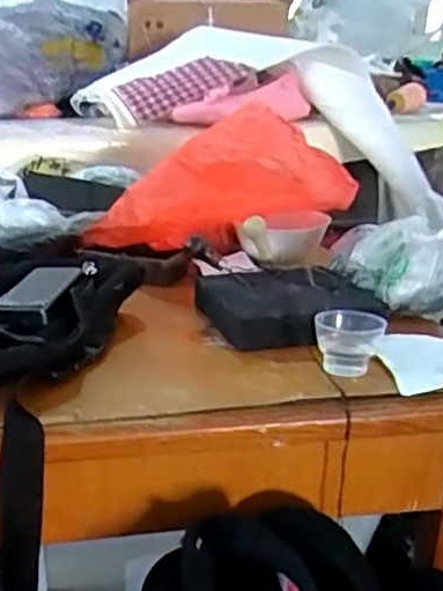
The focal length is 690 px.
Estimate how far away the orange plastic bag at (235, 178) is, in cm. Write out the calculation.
Opposite edges: (83, 244), (336, 158)
True span ≈ 31.6 cm
Span in the image = sqrt((336 - 83)^2 + (244 - 158)^2) = 267 px
Depth = focal length * true span / span in the image = 690 * 31.6 / 267 = 81.7 cm
